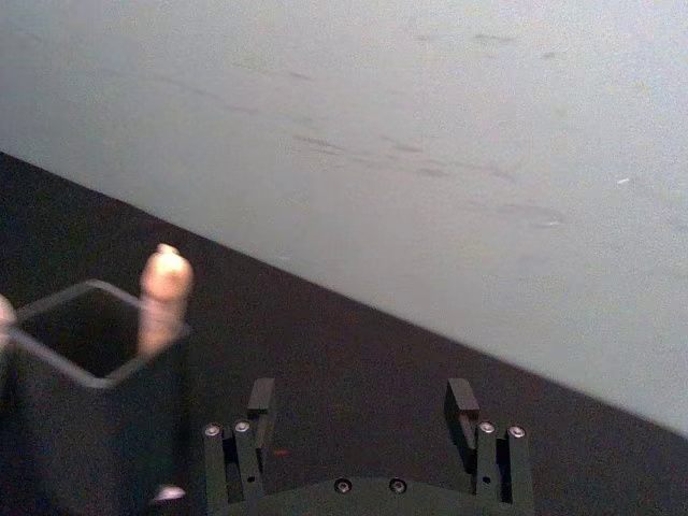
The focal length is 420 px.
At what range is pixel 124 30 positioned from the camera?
493 mm

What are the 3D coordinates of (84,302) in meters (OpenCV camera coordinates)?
(-0.132, 0.023, 0.216)

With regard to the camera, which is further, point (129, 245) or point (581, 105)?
point (129, 245)

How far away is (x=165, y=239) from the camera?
51.5 cm

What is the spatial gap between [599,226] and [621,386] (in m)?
0.168

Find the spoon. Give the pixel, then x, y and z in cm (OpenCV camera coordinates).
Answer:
(162, 296), at (-7.6, 1.6, 17.9)

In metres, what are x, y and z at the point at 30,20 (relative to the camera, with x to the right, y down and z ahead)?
(-0.403, -0.308, 0.544)

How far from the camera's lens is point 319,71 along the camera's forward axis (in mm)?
418

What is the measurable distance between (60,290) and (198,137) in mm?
227

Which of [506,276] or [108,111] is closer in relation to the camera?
[506,276]

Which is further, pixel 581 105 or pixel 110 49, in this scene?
pixel 110 49

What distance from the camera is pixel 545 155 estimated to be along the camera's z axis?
0.365 m

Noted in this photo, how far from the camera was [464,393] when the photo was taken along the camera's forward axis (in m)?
0.151

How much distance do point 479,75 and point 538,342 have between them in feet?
0.868

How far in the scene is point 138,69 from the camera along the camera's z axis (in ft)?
1.655

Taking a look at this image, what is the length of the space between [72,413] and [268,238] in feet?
1.144

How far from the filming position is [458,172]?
40.0 centimetres

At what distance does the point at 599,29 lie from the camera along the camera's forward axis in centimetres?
31.9
